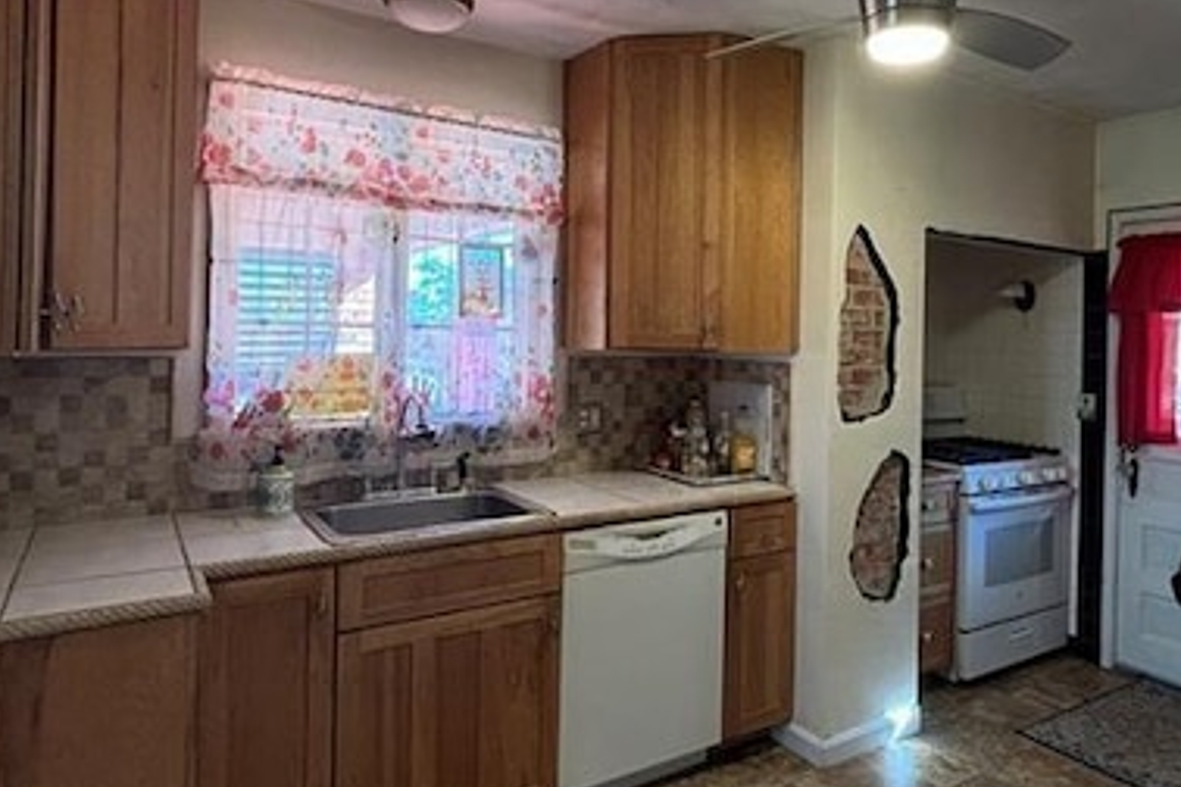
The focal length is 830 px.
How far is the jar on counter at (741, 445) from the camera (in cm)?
308.8
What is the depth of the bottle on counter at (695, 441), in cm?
308.4
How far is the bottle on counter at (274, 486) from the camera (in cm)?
239.8
